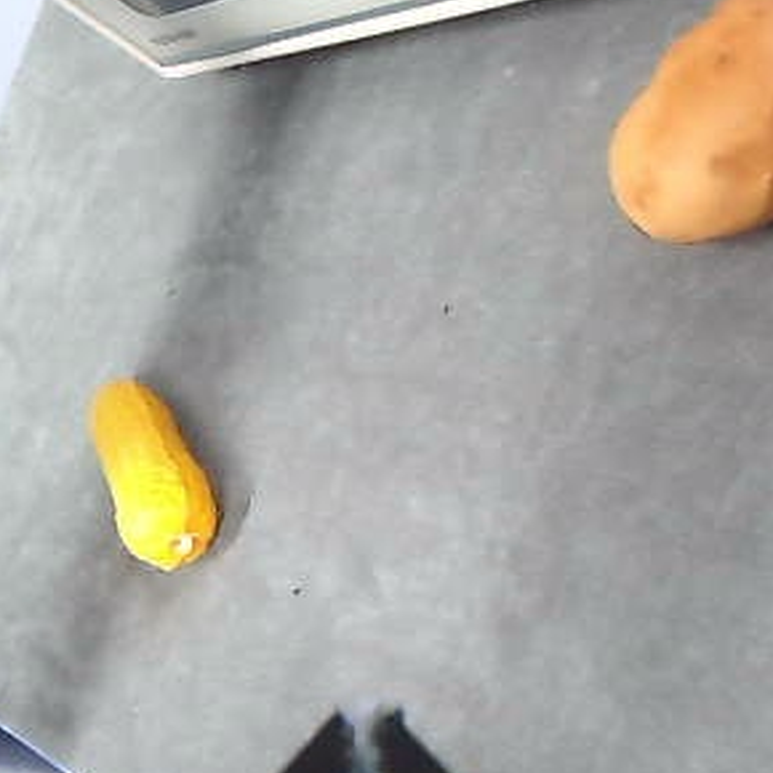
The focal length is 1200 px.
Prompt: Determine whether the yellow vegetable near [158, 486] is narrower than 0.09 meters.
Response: yes

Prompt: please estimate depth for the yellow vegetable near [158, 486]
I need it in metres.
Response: 0.549 meters

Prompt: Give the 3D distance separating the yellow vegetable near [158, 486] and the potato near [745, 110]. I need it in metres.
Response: 0.300 meters

